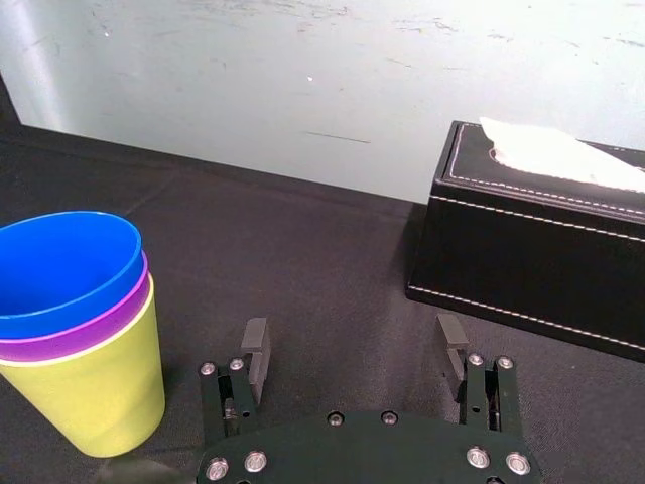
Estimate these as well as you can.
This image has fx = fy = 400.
What is the depth value of the spot at pixel [315, 331]? Answer in a sentence.
Answer: It's about 260 mm away.
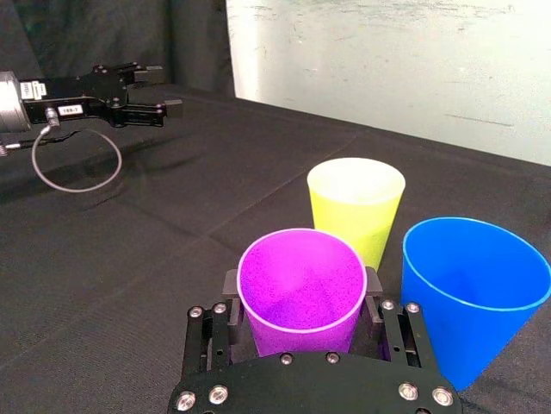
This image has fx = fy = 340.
What is the depth value of the spot at pixel [529, 354]? Answer in a sentence.
Answer: It's about 203 mm away.
